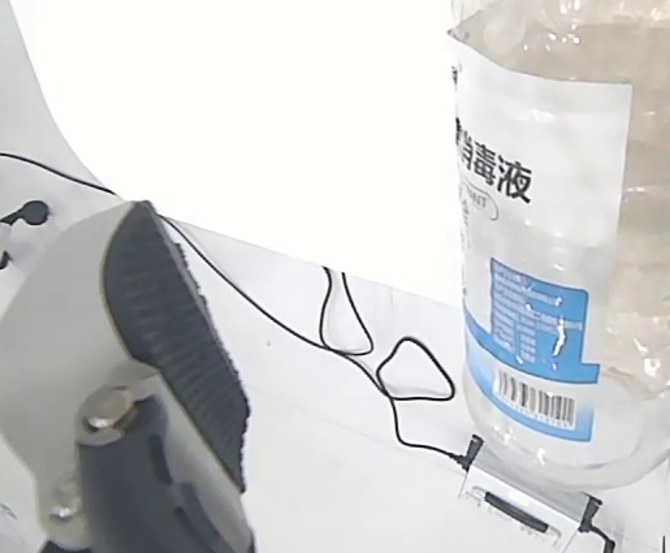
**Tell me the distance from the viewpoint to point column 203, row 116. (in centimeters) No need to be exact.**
26 centimeters

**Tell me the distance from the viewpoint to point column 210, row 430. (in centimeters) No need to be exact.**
10 centimeters

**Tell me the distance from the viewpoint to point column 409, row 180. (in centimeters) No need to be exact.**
22 centimeters

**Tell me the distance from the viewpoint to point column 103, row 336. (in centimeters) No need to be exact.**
10 centimeters

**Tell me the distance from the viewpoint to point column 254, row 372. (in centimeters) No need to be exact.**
157 centimeters

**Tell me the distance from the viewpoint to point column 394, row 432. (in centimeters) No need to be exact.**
140 centimeters

